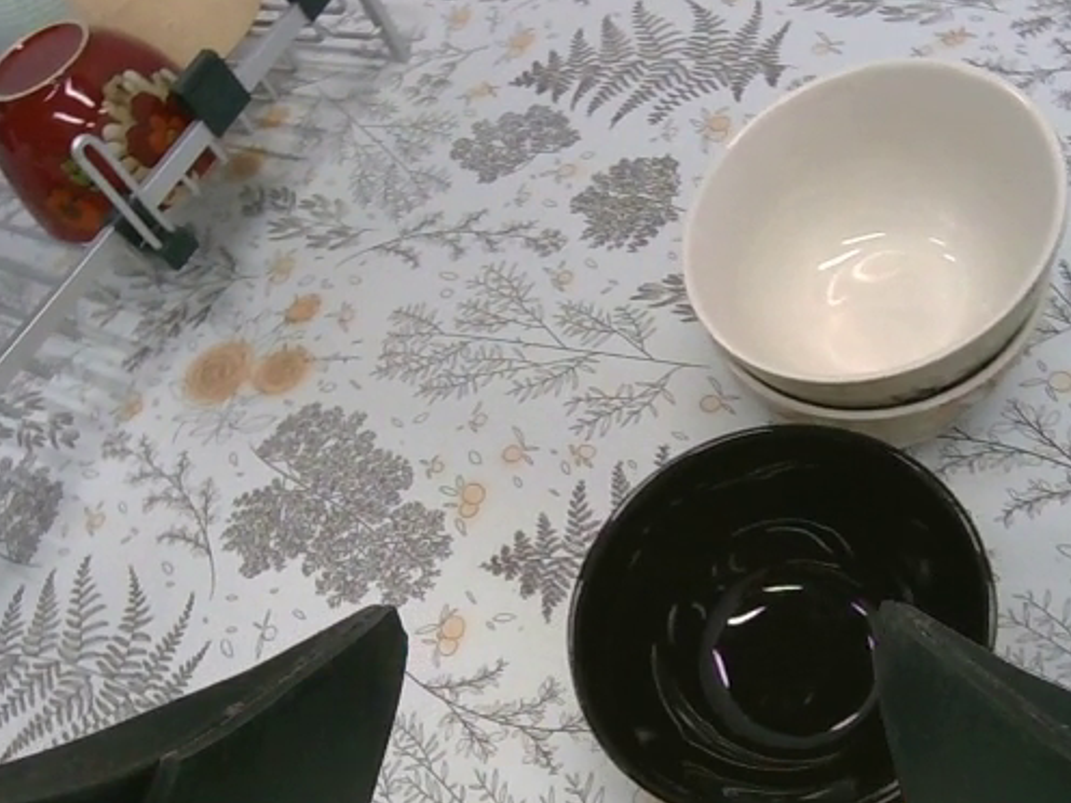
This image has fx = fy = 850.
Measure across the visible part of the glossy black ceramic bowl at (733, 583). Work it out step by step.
Actual span ≈ 11.0 cm
Edge pixels: (667, 801), (882, 443)
Span in pixels = √((882 − 667)² + (801 − 443)²) = 418 px
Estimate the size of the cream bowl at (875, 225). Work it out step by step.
Actual span ≈ 11.6 cm
Edge pixels: (762, 381), (998, 78)
Span in pixels = √((998 − 762)² + (381 − 78)²) = 384 px
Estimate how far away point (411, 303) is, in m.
0.42
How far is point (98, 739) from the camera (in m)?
0.09
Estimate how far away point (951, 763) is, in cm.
11.1
